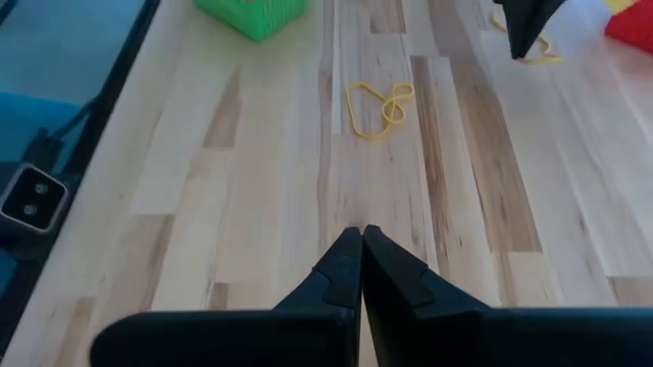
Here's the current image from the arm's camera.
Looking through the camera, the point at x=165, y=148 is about 31.7 cm away.
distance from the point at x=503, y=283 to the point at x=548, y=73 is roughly 25.3 cm
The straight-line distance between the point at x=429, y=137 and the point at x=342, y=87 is 10.7 cm.
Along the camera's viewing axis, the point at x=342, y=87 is 35.6 cm out.
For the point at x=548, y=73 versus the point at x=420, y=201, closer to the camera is the point at x=420, y=201.
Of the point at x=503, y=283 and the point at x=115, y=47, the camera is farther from the point at x=115, y=47.
